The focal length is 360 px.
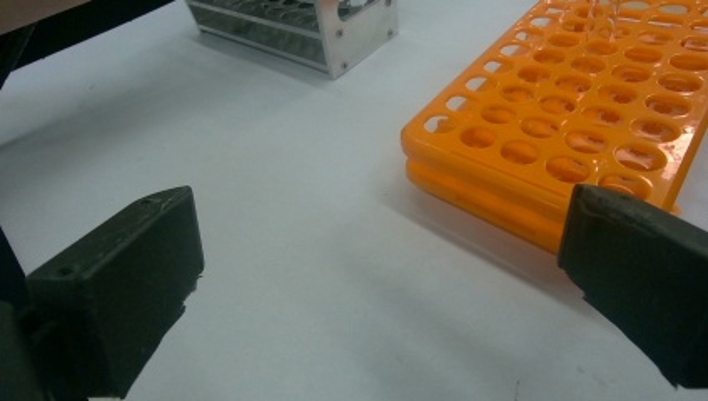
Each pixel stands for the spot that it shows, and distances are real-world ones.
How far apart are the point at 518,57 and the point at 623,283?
0.652 feet

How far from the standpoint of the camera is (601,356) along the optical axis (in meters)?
0.157

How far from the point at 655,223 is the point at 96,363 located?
99mm

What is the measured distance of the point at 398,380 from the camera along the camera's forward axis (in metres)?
0.162

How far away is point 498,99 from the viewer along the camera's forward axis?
205mm

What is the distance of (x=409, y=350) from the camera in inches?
6.69

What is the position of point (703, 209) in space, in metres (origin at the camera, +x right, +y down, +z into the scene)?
(0.191, 0.005, 0.197)

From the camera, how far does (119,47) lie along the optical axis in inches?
18.45

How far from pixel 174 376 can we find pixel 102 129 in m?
0.271

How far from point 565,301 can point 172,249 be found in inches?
6.93

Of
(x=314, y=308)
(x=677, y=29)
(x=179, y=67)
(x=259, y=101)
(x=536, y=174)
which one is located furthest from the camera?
(x=179, y=67)

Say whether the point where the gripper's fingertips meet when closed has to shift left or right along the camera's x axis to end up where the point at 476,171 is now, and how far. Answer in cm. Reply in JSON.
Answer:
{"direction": "right", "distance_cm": 5.1}

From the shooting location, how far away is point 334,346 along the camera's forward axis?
0.176 meters

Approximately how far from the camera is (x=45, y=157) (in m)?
0.323

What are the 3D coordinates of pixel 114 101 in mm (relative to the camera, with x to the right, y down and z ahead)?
(-249, -103, 374)

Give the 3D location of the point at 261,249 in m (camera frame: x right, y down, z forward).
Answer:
(-0.056, 0.030, 0.221)

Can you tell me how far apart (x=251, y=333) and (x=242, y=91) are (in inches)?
9.70

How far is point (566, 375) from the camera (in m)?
0.154

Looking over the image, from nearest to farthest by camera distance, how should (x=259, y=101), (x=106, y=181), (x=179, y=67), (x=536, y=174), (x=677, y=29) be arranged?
(x=536, y=174)
(x=677, y=29)
(x=106, y=181)
(x=259, y=101)
(x=179, y=67)

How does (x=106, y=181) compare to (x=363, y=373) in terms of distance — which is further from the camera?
(x=106, y=181)

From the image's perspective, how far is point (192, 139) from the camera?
0.309m

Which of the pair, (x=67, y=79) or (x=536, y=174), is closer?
(x=536, y=174)

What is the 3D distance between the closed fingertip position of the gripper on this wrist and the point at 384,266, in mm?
95

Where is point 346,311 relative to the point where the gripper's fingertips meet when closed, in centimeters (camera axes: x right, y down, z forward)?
(-1.2, 5.1, 7.5)

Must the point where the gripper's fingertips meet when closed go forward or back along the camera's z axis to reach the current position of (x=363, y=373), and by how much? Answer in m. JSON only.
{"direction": "forward", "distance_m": 0.054}

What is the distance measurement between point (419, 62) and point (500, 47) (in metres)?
0.106

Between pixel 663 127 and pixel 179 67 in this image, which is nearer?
pixel 663 127
